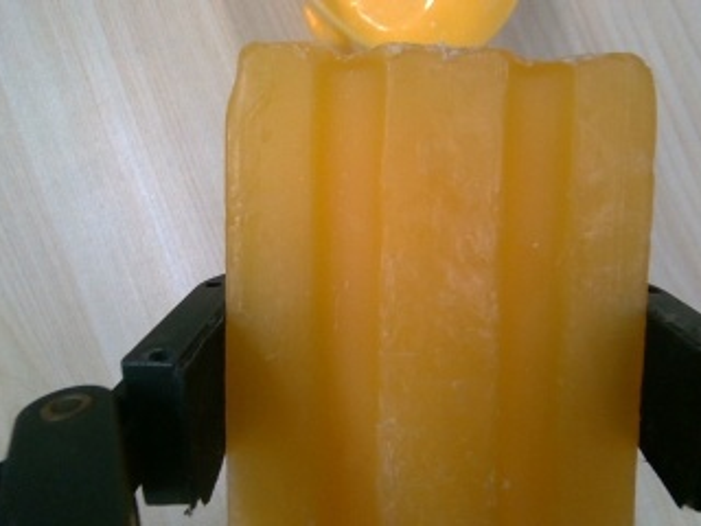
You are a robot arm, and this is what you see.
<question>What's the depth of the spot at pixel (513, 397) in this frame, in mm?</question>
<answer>~73 millimetres</answer>
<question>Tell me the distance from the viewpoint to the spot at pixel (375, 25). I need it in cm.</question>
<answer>~16.6 centimetres</answer>
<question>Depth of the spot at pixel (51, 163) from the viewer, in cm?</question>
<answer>~17.9 centimetres</answer>
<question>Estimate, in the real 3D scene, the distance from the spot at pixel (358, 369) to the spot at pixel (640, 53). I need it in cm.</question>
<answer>~17.5 centimetres</answer>
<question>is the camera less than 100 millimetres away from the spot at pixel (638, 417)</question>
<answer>yep</answer>
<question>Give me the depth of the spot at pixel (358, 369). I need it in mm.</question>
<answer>~73 millimetres</answer>
